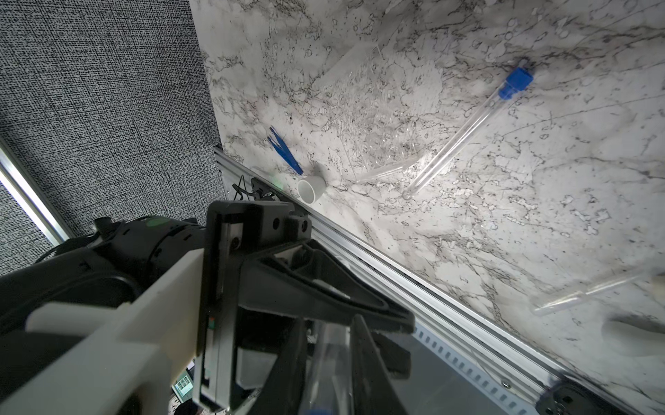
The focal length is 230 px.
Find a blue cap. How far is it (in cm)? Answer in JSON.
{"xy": [520, 78], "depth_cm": 17.9}
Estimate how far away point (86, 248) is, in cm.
14.8
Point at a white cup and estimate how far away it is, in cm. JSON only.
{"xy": [312, 185], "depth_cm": 38.2}
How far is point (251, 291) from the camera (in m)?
0.104
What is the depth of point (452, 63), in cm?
21.6
